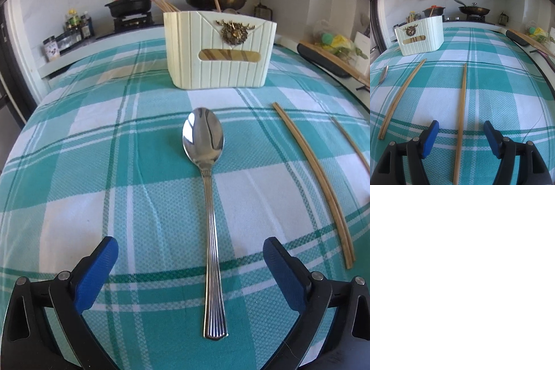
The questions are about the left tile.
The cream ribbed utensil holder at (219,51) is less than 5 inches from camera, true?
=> nope
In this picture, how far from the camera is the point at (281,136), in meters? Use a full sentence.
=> In camera coordinates, the point at (281,136) has a depth of 0.181 meters.
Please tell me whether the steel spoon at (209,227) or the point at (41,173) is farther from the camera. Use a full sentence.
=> Of the pair the steel spoon at (209,227) and the point at (41,173), the one farther out is the point at (41,173).
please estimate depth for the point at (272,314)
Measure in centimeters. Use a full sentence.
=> Relative to the camera, the point at (272,314) sits at a depth of 8.9 centimeters.
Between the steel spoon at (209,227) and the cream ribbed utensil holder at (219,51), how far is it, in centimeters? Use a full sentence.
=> Taking depth into account, the cream ribbed utensil holder at (219,51) and the steel spoon at (209,227) are 22.5 centimeters apart.
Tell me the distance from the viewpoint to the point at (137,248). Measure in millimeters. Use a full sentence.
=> The point at (137,248) is at a depth of 122 millimeters.
